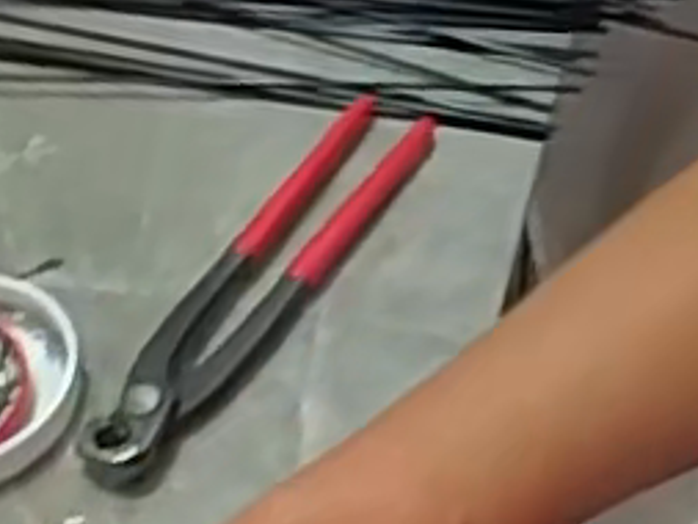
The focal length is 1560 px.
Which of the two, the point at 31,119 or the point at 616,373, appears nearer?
the point at 616,373

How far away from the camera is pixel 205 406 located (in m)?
0.53

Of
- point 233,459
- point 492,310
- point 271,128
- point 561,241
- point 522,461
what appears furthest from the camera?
point 561,241

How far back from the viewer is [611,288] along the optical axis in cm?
41.9

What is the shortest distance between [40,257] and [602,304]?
26.0 centimetres

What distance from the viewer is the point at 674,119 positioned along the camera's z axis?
92.5 centimetres

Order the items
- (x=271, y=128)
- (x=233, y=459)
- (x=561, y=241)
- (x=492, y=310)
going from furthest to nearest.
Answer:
(x=561, y=241) > (x=271, y=128) > (x=492, y=310) > (x=233, y=459)

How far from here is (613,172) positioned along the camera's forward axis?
954mm

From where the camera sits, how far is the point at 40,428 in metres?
0.52

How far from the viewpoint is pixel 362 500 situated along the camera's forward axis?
0.40 metres

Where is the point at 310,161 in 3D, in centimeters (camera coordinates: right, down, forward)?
(-1.6, -4.0, 62.5)

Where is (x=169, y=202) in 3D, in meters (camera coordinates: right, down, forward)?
(-0.070, -0.023, 0.609)

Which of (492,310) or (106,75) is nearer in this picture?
(492,310)

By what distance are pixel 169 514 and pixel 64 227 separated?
0.15 metres

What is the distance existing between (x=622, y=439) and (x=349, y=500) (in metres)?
0.07

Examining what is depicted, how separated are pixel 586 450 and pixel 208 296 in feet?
0.63

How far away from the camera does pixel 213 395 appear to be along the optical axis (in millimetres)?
534

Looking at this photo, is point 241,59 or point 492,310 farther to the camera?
point 241,59

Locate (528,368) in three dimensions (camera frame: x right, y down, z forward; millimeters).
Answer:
(47, 28, 411)

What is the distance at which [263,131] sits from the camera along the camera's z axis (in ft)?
2.11

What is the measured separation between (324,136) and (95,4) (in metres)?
0.14

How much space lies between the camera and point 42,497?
0.51 m

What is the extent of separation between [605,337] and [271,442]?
0.16 meters
